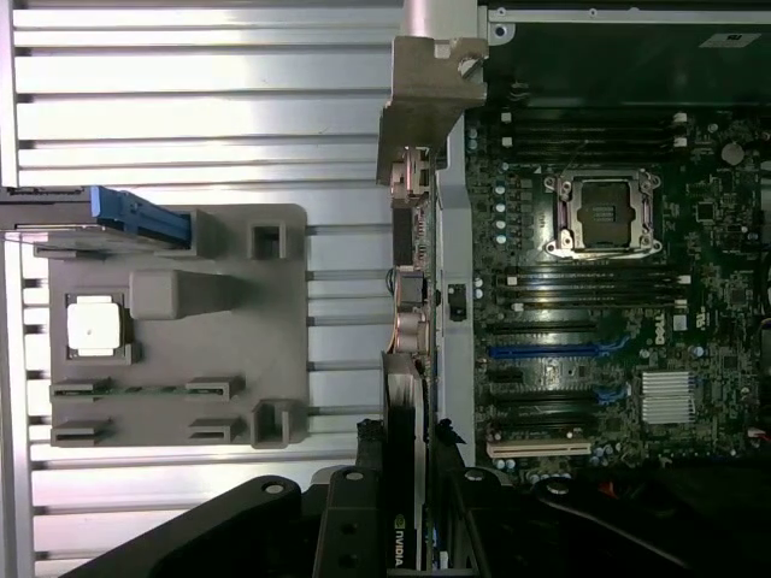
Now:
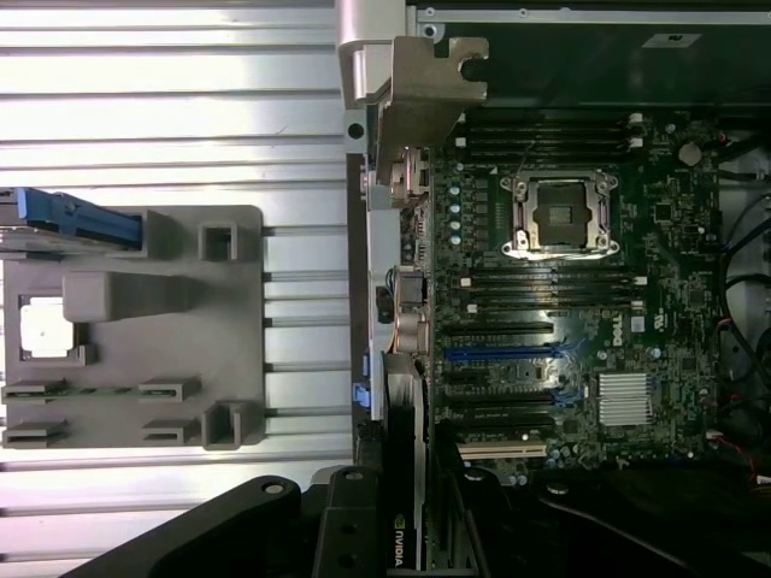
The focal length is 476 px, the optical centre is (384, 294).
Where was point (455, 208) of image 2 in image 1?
[501, 208]
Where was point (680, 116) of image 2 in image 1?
[722, 115]
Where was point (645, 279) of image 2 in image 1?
[688, 278]
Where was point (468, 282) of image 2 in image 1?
[514, 281]
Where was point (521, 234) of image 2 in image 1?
[565, 233]
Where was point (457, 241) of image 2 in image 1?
[502, 240]
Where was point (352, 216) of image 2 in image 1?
[397, 215]
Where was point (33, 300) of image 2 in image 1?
[79, 299]
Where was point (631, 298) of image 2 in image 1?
[674, 296]
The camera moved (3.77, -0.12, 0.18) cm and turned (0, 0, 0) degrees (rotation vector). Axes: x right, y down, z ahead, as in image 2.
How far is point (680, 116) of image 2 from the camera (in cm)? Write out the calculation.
Match in image 1: (722, 115)
Lens distortion: small
Without the rotation = (722, 115) rotated by (0, 0, 0) degrees = (722, 115)
Shift in x = 722 - 680 = 42 px
Pixels from centre = 722 - 384 = 338 px
Depth = (focal length * move right - pixels from centre * move ahead) / shift = (476 * 3.77 - 338 * 0.18) / 42 = (1794.52 - 60.84) / 42 = 1733.68 / 42 = 41.3 cm
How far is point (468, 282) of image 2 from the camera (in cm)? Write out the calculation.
Match in image 1: (514, 281)
Lens distortion: small
Without the rotation = (514, 281) rotated by (0, 0, 0) degrees = (514, 281)
Shift in x = 514 - 468 = 46 px
Pixels from centre = 514 - 384 = 130 px
Depth = (focal length * move right - pixels from centre * move ahead) / shift = (476 * 3.77 - 130 * 0.18) / 46 = (1794.52 - 23.4) / 46 = 1771.12 / 46 = 38.5 cm
